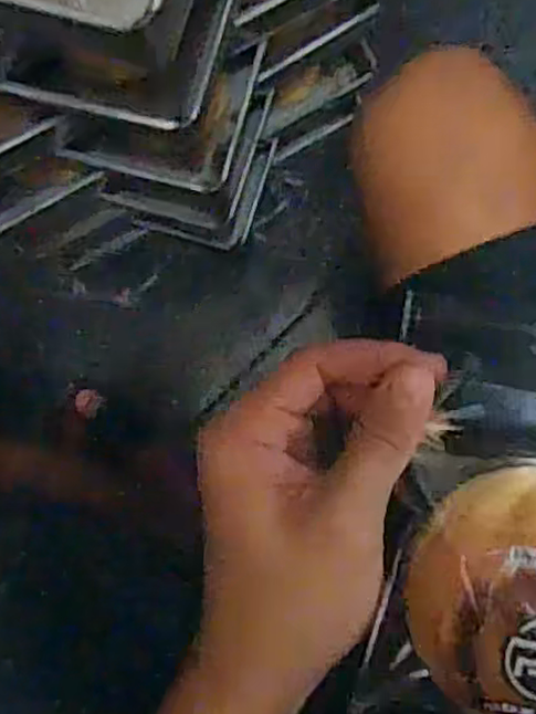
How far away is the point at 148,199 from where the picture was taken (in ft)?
2.499

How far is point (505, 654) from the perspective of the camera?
0.253m

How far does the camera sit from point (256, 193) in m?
0.813

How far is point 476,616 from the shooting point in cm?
25.6

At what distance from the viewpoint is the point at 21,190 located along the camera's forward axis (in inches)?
24.88

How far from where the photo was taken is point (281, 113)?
0.772m
